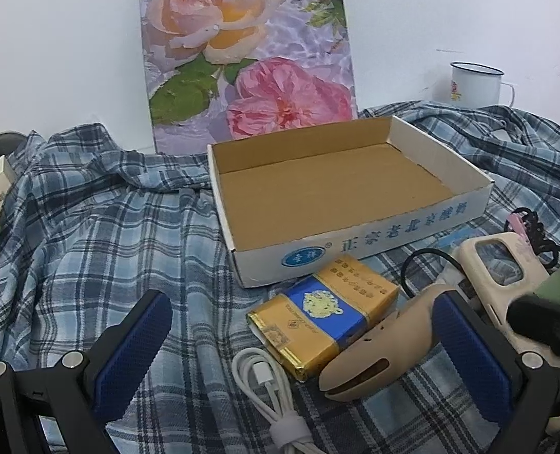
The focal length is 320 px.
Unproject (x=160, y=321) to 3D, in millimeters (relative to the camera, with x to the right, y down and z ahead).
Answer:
(-42, 34, 103)

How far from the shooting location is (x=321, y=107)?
1.391 ft

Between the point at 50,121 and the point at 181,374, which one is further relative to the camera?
the point at 50,121

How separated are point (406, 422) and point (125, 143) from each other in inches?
21.71

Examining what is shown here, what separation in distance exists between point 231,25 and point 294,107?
152 millimetres

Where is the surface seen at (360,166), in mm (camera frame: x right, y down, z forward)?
(94, -70, 355)

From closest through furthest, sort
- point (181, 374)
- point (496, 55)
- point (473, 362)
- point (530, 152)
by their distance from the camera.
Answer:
point (473, 362) → point (181, 374) → point (530, 152) → point (496, 55)

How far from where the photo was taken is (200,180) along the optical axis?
0.350 m

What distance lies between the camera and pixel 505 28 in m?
0.487

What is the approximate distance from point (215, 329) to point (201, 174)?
21.1 cm

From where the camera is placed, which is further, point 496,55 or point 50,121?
point 496,55

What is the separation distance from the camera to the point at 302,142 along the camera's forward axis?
36.6 centimetres

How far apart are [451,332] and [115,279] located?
254 millimetres

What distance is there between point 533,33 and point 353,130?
681mm

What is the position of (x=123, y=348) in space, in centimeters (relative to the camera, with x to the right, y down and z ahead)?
(-4.4, 3.5, 7.6)

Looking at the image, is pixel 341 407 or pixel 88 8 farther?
pixel 88 8

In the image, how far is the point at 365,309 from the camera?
184mm

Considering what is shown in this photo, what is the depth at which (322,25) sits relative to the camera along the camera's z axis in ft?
1.247

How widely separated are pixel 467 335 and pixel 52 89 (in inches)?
24.09

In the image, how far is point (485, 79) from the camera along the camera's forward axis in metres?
0.411

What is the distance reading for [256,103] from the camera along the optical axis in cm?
41.2

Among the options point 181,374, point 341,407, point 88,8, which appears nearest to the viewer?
point 341,407

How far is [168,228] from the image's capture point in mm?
303
